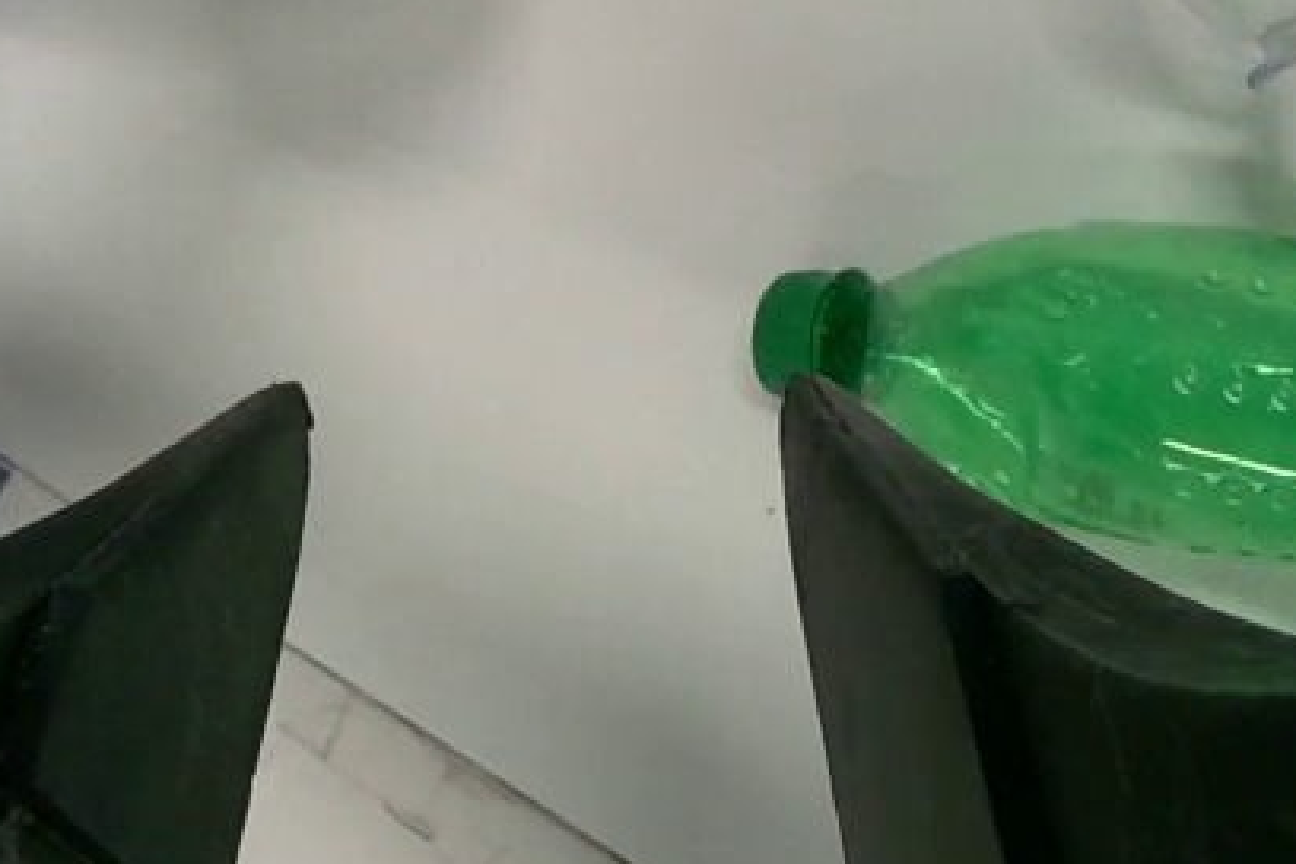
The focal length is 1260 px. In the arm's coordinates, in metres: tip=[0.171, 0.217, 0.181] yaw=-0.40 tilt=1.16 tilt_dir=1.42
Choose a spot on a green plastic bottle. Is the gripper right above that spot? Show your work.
Green plastic bottle: at (1176, 385)
Where the gripper would land: (920, 465)
Gap right in the image ~ 0.058 m
Gap up in the image ~ 0.010 m
Image right, in the arm's axes = (cos(yaw), sin(yaw)) = (cos(-0.40), sin(-0.40)) = (0.921, -0.389)
Image up, in the arm's axes = (-sin(yaw), cos(yaw)) = (0.389, 0.921)
Move = gap right * image right + gap up * image up = 0.058 * (0.921, -0.389) + 0.010 * (0.389, 0.921) = (0.057, -0.013) m
Target = tip + move = (0.171, 0.217) + (0.057, -0.013) = (0.228, 0.204) m
Length of the move = sqrt(0.057**2 + (-0.013)**2) = 0.058 m
Lined up (within 0.02 m)? 0.058 >= 0.02, so no
